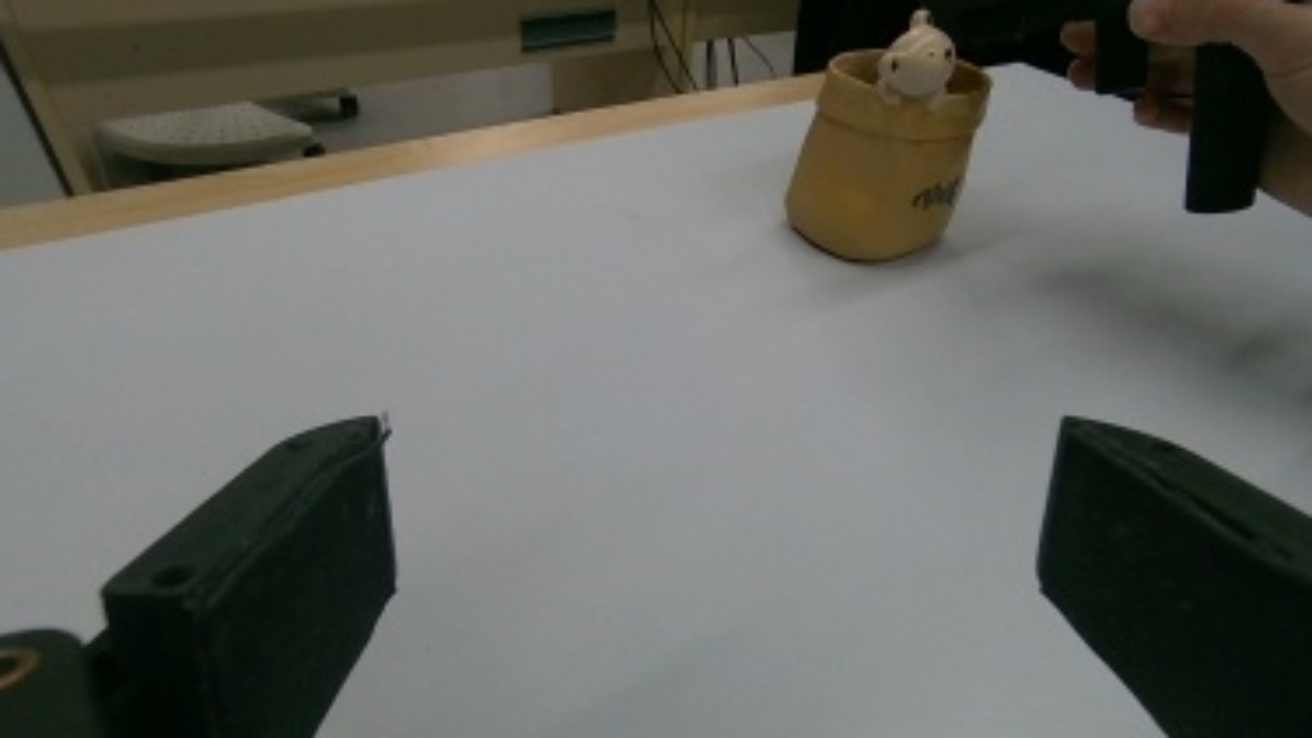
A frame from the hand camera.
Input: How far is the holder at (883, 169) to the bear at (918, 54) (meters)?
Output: Roughly 0.050 meters
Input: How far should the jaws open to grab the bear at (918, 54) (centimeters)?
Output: Roughly 2.8 centimeters
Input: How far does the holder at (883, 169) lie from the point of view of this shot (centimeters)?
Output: Roughly 33.2 centimeters
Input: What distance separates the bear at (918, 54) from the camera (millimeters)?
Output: Roughly 296 millimeters
